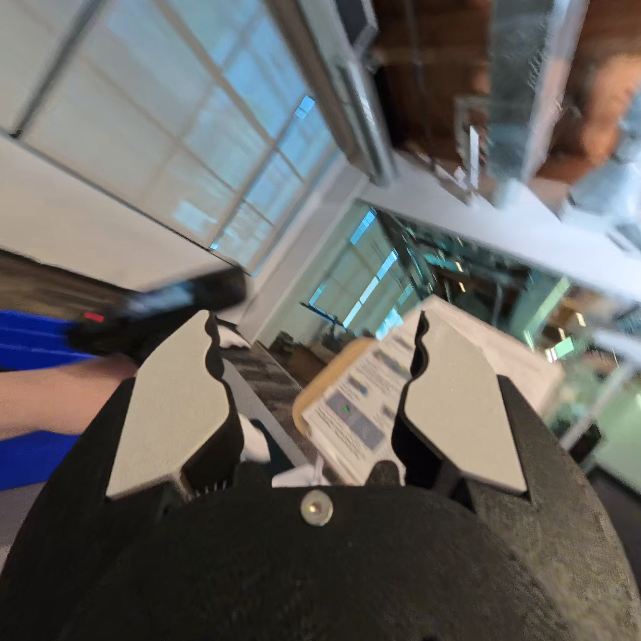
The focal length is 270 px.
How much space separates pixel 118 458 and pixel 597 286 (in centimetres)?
311.9

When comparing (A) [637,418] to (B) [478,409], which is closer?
(B) [478,409]

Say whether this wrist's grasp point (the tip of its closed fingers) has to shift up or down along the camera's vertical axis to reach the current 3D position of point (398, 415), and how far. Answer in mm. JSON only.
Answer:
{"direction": "down", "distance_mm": 33}

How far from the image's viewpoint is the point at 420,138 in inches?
131.33

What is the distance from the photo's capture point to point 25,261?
6.724 ft

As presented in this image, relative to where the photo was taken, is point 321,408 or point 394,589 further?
point 321,408

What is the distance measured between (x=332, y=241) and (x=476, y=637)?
12.901 feet

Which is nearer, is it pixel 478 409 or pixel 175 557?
pixel 175 557

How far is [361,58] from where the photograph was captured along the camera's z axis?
7.262ft

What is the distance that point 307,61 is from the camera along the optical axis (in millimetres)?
2650

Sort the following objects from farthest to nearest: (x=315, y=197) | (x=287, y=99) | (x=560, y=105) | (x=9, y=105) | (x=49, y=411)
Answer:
(x=315, y=197) > (x=287, y=99) > (x=560, y=105) > (x=9, y=105) > (x=49, y=411)

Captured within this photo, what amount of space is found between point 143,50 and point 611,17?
2.988 m

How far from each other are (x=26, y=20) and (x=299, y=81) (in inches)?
81.45

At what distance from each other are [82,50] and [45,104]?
0.429 meters

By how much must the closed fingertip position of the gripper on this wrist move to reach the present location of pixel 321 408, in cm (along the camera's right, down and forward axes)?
(0.3, 17.5, 37.1)

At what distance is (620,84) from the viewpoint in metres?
1.865

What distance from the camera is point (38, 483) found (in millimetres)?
307

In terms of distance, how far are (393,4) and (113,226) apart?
3053mm

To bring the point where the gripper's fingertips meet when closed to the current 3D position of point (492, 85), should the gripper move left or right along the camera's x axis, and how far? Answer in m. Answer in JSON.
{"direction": "right", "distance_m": 1.075}

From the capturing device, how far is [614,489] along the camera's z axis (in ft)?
2.042

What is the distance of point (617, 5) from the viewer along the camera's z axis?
1.530 metres

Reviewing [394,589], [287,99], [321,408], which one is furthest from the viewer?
[287,99]

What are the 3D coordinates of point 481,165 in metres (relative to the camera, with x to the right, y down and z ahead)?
(1.509, -1.450, 2.520)

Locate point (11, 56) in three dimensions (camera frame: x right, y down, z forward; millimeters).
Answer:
(-1851, -1581, 1610)

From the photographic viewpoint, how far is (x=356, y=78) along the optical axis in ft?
7.462

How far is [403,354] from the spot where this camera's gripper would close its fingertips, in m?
0.433

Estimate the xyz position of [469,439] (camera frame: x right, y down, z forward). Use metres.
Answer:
(0.037, 0.029, 0.067)
